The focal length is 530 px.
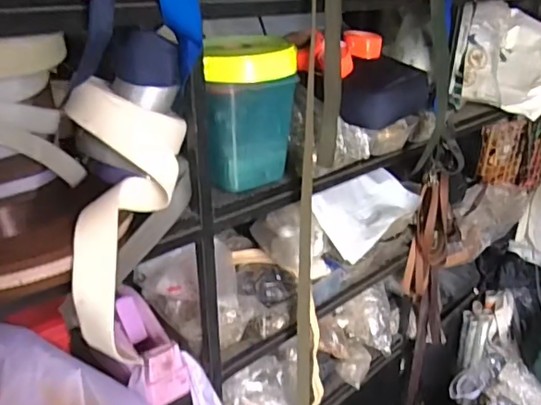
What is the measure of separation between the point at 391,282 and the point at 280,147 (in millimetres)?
628

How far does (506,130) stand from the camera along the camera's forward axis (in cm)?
122.4

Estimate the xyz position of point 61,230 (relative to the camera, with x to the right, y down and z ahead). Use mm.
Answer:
(-224, 33, 619)

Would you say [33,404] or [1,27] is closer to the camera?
[1,27]

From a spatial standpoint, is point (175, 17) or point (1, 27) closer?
point (1, 27)

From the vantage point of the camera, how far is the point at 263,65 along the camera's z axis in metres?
0.694

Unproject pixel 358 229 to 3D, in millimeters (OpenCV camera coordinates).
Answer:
(160, 49, 949)

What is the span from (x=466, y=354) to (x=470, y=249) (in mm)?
411

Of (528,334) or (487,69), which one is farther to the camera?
(528,334)

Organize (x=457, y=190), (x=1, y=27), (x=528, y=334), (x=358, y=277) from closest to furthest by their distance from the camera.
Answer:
(x=1, y=27)
(x=358, y=277)
(x=457, y=190)
(x=528, y=334)

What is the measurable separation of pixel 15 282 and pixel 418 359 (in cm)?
101.5

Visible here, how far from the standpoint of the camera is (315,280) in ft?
3.066

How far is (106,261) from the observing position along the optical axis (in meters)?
0.567

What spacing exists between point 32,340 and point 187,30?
0.438 metres

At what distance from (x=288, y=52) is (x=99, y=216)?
0.311 metres

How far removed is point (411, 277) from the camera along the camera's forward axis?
1142mm

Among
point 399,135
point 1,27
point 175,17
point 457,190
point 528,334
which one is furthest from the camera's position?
point 528,334

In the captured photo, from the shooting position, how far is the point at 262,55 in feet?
2.258

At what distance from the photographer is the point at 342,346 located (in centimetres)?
109.7

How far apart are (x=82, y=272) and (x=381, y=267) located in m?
0.674

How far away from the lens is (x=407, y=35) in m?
1.073

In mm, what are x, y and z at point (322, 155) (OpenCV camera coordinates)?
(74, -64, 748)

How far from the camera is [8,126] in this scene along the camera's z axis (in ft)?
1.744
